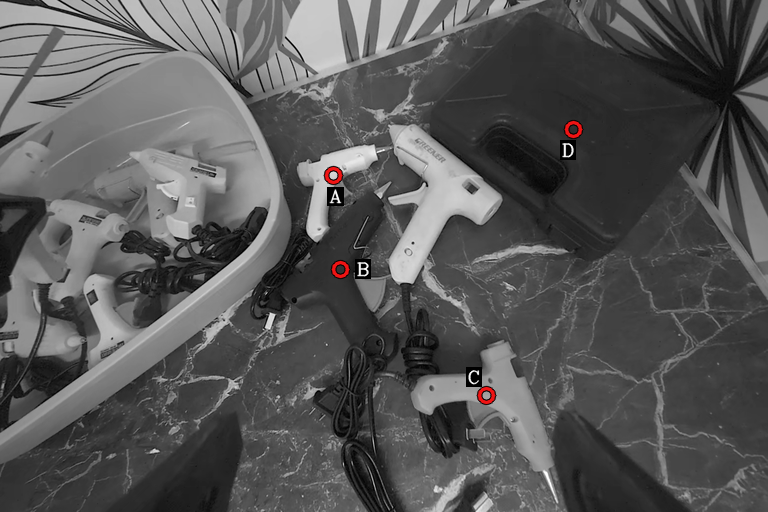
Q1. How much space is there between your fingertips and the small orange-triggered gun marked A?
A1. 0.351 m

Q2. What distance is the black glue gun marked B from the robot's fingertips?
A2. 0.271 m

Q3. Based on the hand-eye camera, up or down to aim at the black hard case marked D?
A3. up

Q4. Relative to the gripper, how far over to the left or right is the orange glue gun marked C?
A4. right by 0.081 m

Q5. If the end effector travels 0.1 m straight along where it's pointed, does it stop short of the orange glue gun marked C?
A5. yes

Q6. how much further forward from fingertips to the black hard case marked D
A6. 0.288 m

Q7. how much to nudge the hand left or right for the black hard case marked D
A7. right by 0.180 m

